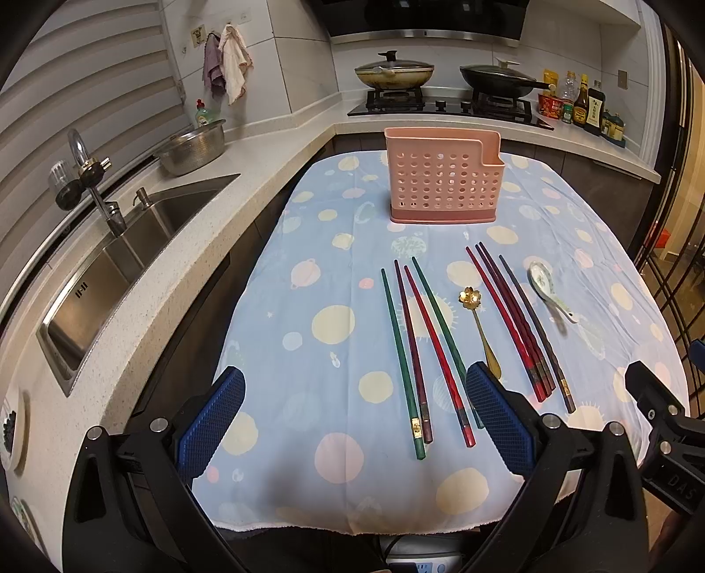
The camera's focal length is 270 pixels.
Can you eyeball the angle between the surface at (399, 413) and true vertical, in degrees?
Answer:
90
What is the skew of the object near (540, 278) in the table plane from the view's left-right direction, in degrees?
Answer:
82
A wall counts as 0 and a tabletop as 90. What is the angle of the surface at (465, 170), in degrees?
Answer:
1
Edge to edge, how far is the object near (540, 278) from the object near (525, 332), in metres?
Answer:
0.036
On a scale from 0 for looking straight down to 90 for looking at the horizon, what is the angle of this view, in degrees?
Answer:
43
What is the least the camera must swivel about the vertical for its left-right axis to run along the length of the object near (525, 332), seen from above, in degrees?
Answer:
86
